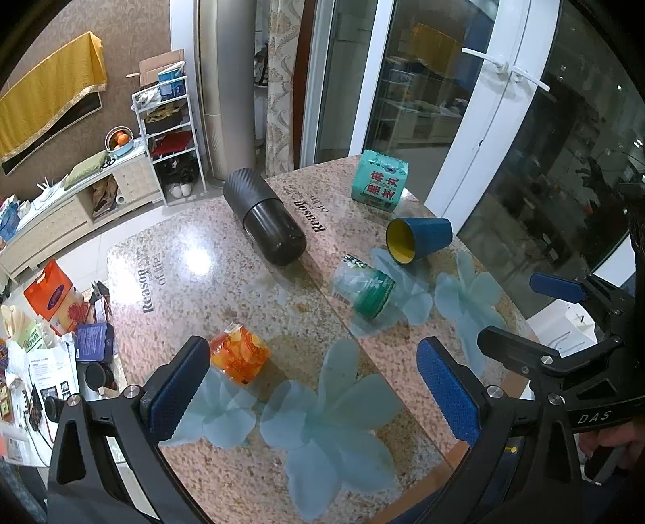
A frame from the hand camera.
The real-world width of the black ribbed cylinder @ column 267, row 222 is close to seven centimetres.
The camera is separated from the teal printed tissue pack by forty-one centimetres.
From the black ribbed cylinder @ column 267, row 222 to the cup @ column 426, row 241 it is twenty-five centimetres.
